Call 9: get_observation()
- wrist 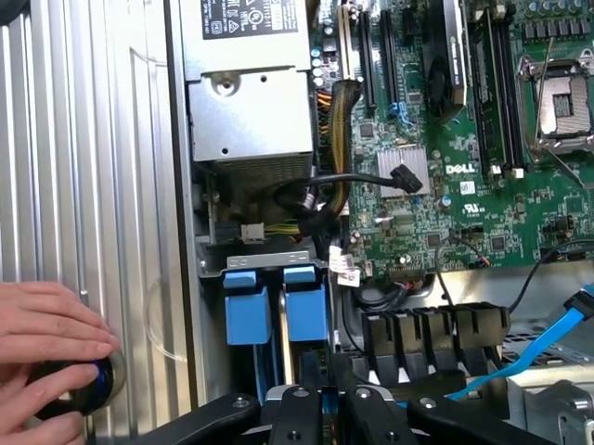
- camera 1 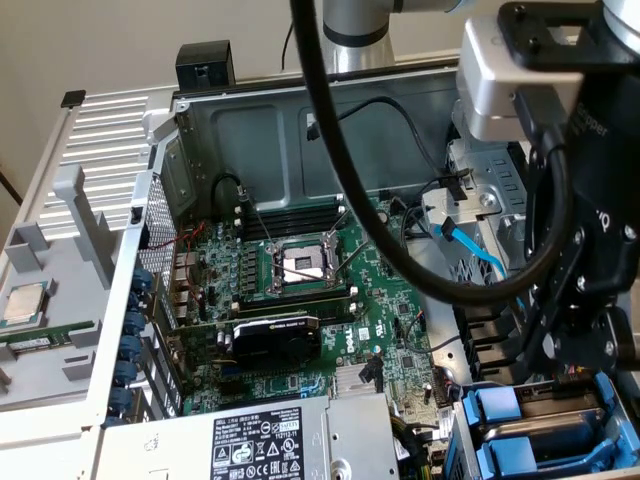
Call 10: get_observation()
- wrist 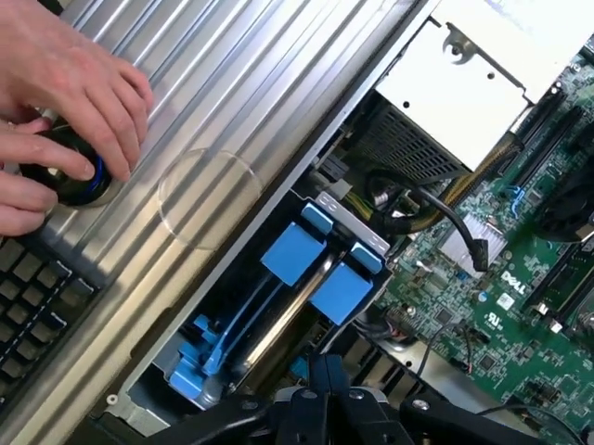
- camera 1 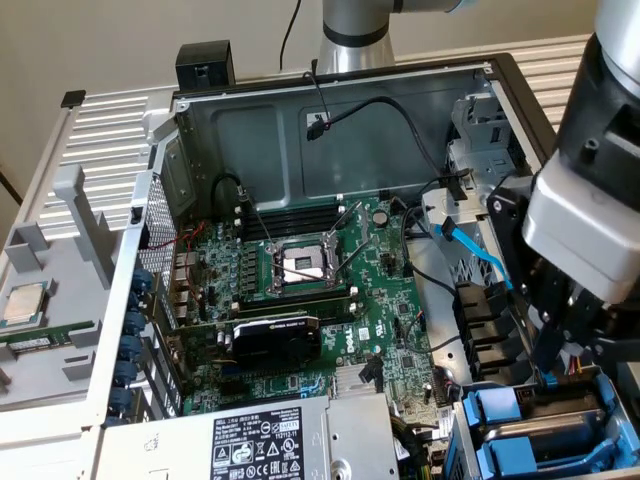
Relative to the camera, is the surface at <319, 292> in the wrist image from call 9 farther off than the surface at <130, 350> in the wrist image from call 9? no
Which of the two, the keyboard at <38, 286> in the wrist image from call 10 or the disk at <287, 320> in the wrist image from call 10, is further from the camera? the keyboard
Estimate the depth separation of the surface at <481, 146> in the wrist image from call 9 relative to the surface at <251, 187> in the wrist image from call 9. 6.2 cm
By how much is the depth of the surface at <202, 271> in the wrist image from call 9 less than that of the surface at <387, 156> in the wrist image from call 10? 4.8 cm
